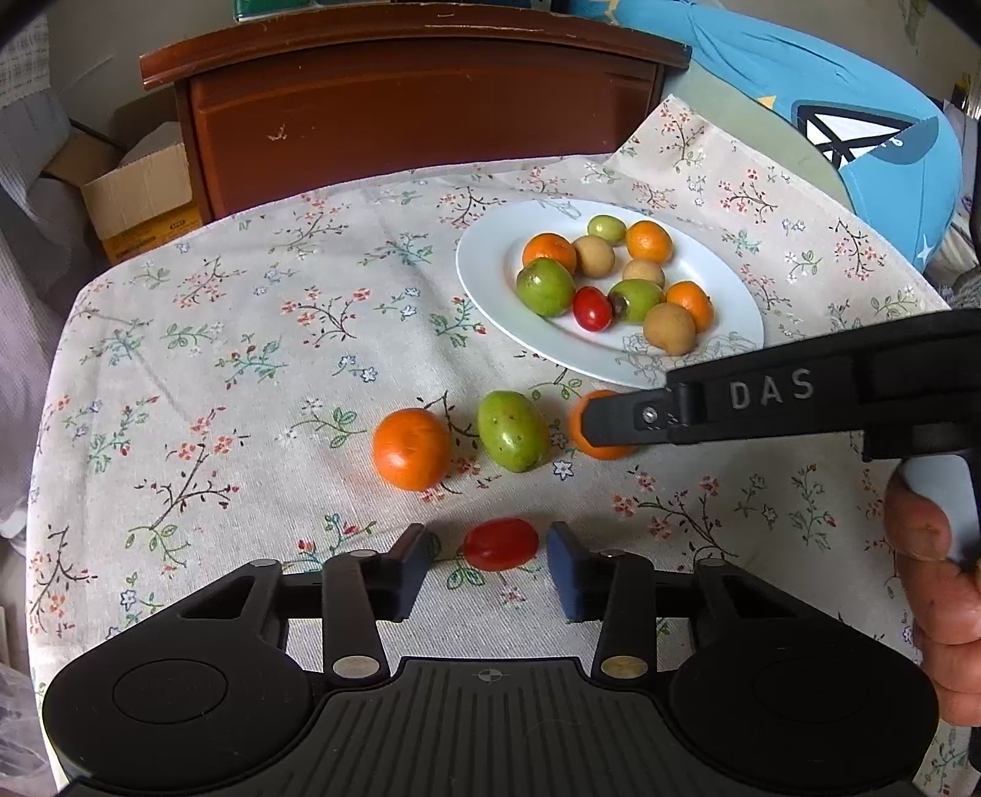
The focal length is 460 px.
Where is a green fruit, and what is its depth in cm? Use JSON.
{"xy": [512, 430], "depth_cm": 18.0}
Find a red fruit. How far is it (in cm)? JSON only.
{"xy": [590, 305], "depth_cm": 23.5}
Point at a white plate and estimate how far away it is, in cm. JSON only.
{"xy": [618, 355], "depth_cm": 22.7}
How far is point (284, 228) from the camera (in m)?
0.298
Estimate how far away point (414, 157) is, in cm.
33.8
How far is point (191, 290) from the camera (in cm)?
25.3
